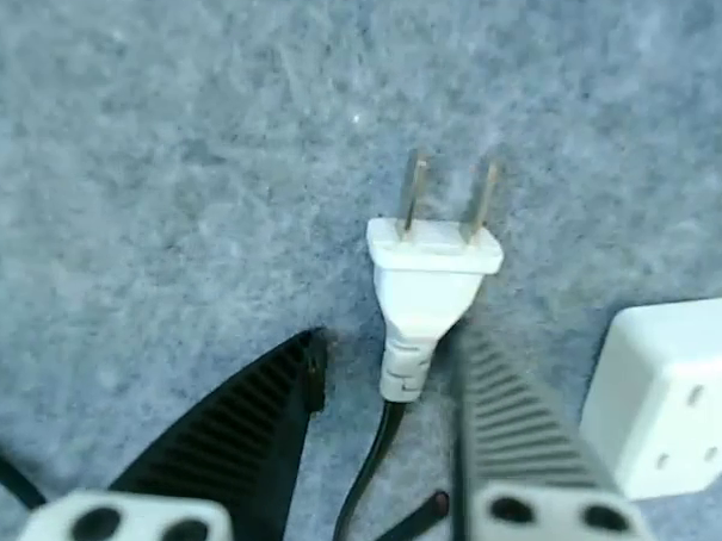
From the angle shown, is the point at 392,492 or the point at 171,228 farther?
the point at 392,492

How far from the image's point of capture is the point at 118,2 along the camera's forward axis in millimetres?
83

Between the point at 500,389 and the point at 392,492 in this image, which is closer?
the point at 500,389

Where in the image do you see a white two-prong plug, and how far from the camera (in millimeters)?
[434, 261], 100 millimeters

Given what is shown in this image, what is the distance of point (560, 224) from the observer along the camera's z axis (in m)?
0.109

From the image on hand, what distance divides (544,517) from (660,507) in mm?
117

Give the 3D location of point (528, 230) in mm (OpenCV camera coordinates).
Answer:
(34, -8, 109)

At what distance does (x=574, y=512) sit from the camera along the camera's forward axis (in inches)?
2.93

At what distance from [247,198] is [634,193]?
0.075m

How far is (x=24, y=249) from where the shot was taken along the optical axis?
10.2cm

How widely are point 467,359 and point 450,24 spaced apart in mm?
61

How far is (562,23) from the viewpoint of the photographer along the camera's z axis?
89mm

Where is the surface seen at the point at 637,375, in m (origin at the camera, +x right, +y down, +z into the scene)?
(0.059, 0.022, 0.116)

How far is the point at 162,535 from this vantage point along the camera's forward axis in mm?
71

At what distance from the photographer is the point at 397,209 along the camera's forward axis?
10.4 centimetres

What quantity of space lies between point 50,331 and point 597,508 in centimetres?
10.6

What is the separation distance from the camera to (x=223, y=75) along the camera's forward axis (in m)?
0.089
